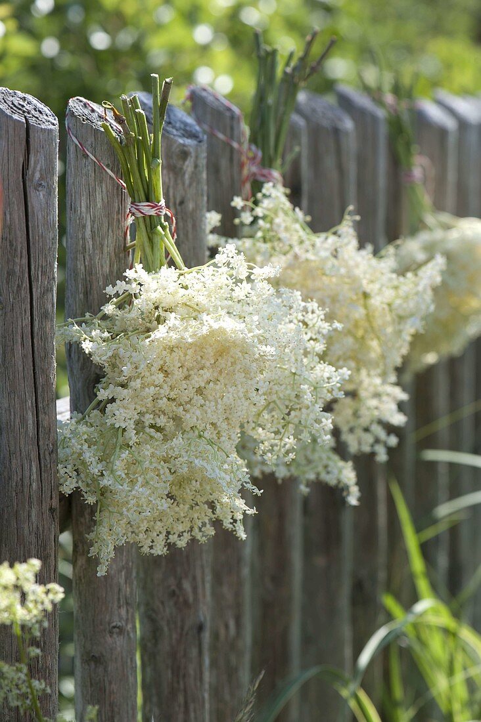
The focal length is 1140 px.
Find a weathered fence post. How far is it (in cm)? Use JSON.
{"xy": [225, 542], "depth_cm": 128.0}
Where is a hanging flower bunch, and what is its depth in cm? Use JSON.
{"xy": [189, 387], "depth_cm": 92.2}
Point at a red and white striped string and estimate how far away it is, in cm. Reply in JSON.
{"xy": [133, 205], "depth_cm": 97.7}
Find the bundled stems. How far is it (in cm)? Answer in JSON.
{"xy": [145, 173], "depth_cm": 98.1}
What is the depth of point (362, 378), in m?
1.140
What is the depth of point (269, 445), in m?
0.998
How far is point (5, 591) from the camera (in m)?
0.839
